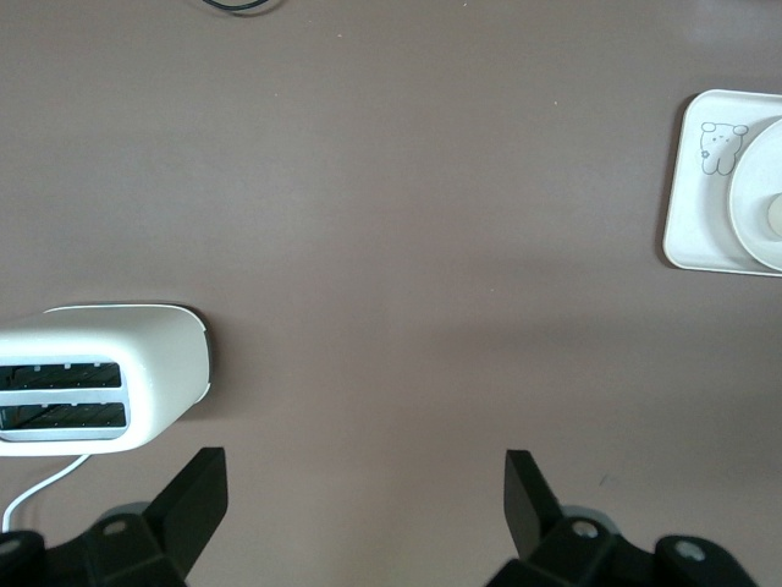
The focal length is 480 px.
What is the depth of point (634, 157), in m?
0.594
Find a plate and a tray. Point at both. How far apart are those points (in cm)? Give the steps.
Plate: pixel (755, 186), depth ≈ 59.8 cm
Tray: pixel (723, 119), depth ≈ 58.6 cm
Difference in the image plane ≈ 9.5 cm
Depth difference = 59.8 − 58.6 = 1.2 cm
Total distance = √(difference in the image plane² + depth difference²) = √(9.5² + 1.2²) = 9.6 cm
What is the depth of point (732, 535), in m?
0.675
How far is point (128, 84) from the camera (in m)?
0.569
